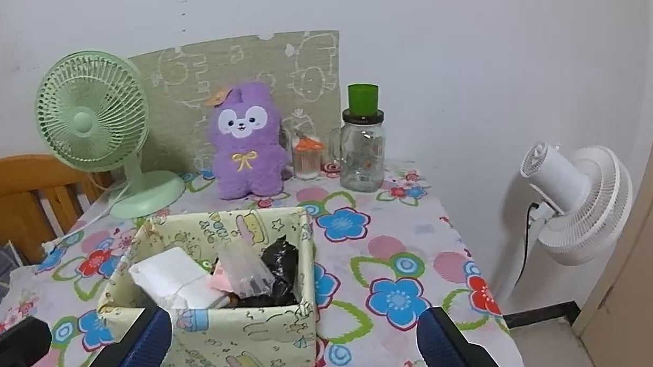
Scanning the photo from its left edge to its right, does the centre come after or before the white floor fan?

before

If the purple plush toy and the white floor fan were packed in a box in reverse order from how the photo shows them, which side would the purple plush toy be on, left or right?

right

